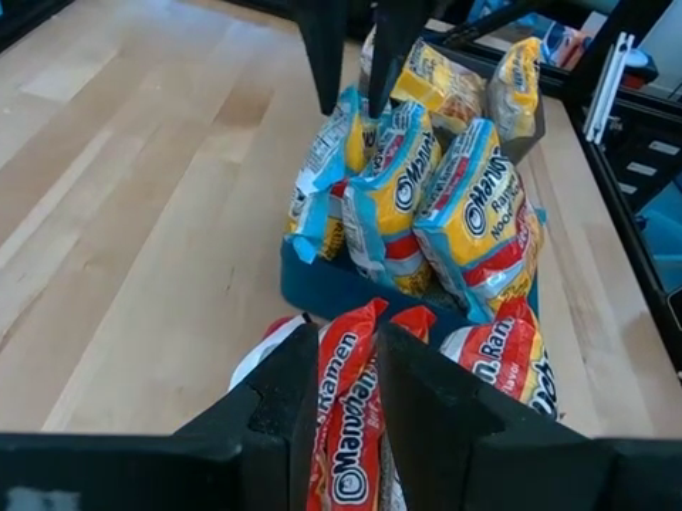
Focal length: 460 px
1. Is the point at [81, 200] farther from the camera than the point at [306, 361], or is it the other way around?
the point at [81, 200]
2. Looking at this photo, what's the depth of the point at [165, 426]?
around 27.1 centimetres
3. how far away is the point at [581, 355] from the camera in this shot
around 40.8 centimetres
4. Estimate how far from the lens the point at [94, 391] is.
around 27.2 centimetres
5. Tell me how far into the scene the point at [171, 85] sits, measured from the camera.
around 50.4 centimetres
